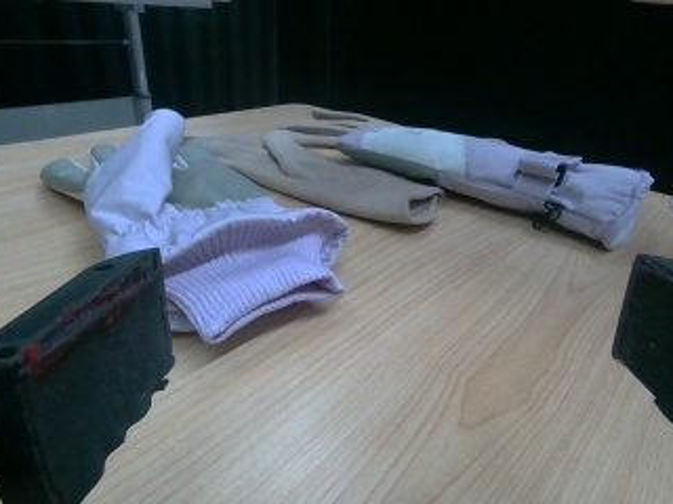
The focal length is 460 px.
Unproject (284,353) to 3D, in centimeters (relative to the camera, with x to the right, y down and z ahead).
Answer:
(-2.2, 4.4, 19.7)

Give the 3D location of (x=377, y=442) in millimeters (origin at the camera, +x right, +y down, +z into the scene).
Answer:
(14, 67, 159)

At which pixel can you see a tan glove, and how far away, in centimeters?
(345, 177), 36.9 centimeters

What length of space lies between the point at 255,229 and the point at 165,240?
0.05 metres

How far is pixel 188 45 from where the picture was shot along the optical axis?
1.61m

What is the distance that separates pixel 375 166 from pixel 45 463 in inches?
14.31

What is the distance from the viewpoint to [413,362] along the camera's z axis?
19.6 cm

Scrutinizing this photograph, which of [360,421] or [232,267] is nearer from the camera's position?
[360,421]

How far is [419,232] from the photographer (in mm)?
310

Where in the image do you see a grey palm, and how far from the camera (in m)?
(213, 183), 0.302 m

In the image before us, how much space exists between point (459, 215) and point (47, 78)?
4.944 ft

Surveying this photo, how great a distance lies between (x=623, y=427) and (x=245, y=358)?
15.0 cm

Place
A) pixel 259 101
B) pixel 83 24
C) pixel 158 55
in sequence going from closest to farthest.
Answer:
pixel 83 24, pixel 158 55, pixel 259 101

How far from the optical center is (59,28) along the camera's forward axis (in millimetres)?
1357

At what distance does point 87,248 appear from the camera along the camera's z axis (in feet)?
0.88

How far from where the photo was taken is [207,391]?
176mm

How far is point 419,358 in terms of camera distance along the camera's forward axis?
0.20 meters

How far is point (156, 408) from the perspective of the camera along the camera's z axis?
6.57 inches

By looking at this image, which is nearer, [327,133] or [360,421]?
[360,421]
